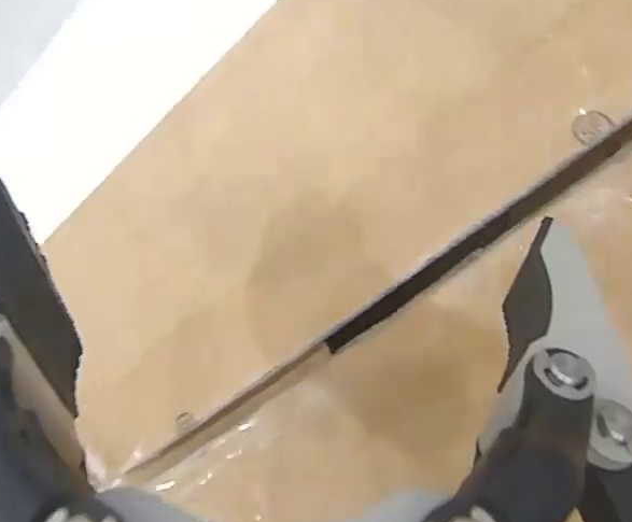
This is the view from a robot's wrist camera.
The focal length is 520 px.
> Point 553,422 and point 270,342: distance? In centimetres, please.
Approx. 12.7 centimetres
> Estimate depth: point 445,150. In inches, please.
Approx. 6.8 inches
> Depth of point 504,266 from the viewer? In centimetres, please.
Approx. 17.3 centimetres
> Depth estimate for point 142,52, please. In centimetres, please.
Approx. 43.0 centimetres
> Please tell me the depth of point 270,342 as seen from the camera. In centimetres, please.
Approx. 19.9 centimetres
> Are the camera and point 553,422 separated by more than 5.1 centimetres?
Yes
